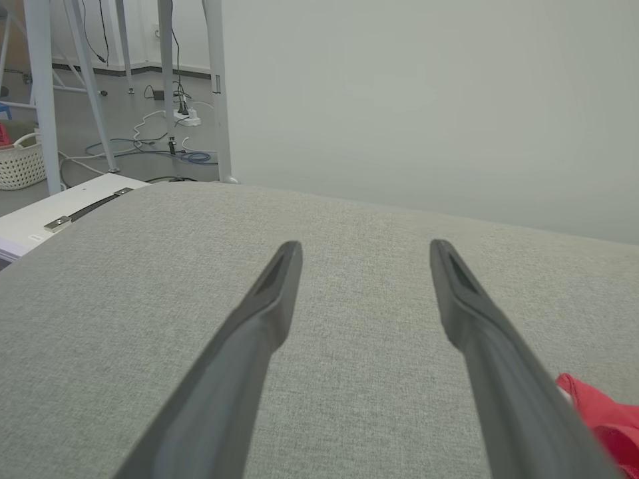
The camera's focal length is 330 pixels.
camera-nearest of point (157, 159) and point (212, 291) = point (212, 291)
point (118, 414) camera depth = 20.4 centimetres
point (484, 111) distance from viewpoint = 55.9 centimetres
